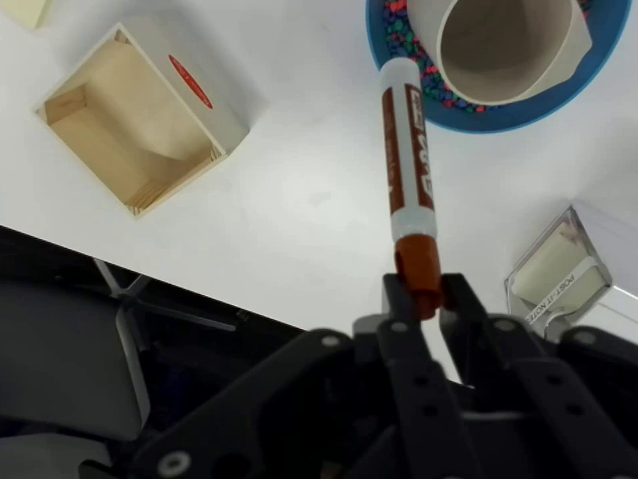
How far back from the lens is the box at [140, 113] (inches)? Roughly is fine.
roughly 20 inches
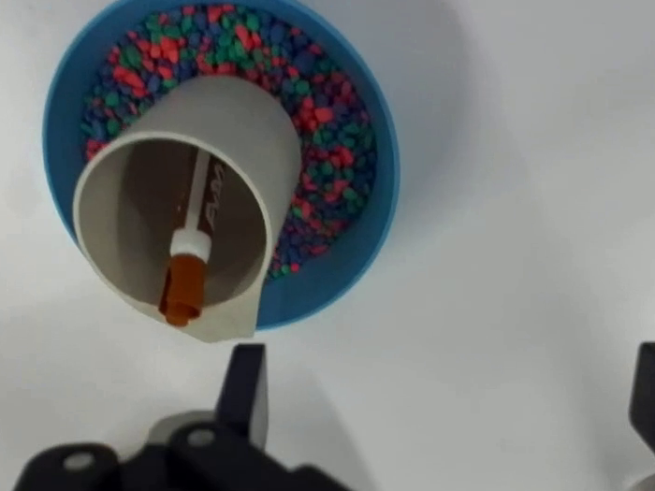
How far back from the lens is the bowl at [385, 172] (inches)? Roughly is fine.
roughly 13 inches
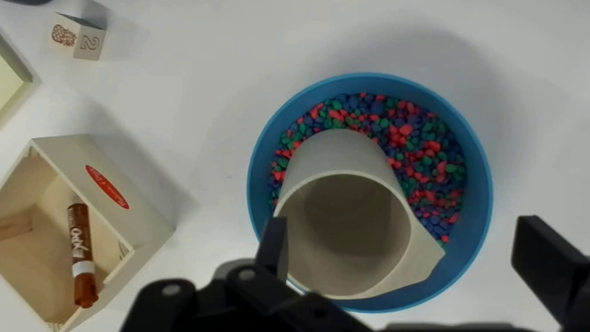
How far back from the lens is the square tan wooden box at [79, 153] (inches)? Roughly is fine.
roughly 16 inches
